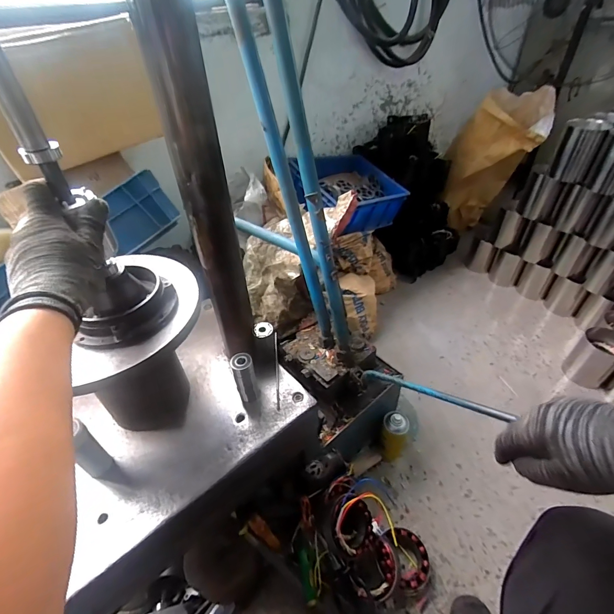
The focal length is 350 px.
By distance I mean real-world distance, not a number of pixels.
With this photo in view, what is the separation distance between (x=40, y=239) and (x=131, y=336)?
0.490ft

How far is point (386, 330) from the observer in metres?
1.396

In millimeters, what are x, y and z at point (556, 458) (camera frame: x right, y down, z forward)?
(235, 142, 330)

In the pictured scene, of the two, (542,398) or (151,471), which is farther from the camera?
(542,398)

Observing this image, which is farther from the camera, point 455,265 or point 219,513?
point 455,265

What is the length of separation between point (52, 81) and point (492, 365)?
1.341 m

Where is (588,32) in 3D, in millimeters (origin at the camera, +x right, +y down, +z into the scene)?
(1089, -1063, 1357)

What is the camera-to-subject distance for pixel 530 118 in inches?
61.01

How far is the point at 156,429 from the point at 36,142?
1.401 feet

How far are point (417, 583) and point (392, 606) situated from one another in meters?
0.071

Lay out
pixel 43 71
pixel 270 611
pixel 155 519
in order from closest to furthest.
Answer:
1. pixel 155 519
2. pixel 43 71
3. pixel 270 611

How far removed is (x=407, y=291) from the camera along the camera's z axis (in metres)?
1.495

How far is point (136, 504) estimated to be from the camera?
1.631 ft

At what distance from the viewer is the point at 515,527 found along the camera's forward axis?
2.706ft

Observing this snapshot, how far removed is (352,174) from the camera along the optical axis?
4.752ft

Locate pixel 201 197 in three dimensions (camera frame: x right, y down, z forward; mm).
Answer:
(-139, -145, 465)

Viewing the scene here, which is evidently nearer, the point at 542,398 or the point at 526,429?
the point at 526,429

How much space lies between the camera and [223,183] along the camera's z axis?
0.474 meters

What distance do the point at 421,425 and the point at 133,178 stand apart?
969 mm

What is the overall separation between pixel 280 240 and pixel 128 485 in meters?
0.535

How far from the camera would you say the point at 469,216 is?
181.4cm

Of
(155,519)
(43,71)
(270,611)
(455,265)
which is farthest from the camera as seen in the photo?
(455,265)

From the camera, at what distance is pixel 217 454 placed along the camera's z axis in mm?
541
